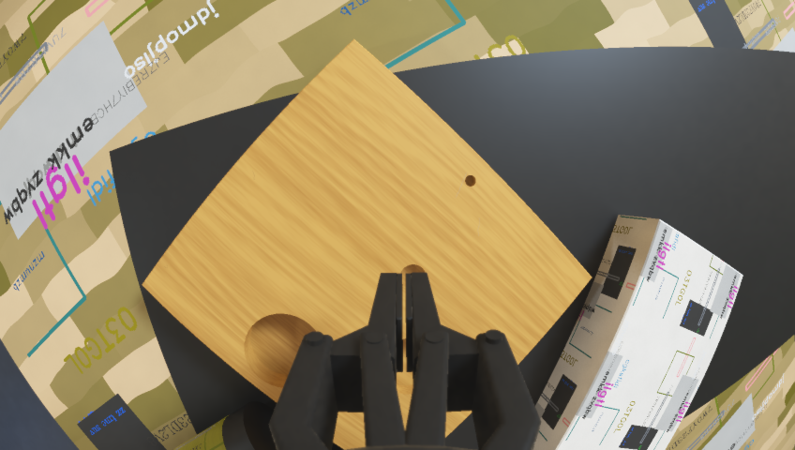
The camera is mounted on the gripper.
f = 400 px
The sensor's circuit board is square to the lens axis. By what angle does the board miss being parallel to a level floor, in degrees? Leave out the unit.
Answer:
9
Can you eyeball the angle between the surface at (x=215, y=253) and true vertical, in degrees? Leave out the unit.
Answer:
90
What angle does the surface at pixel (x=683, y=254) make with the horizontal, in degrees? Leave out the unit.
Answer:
0
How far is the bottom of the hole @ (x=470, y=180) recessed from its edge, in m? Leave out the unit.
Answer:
0.004
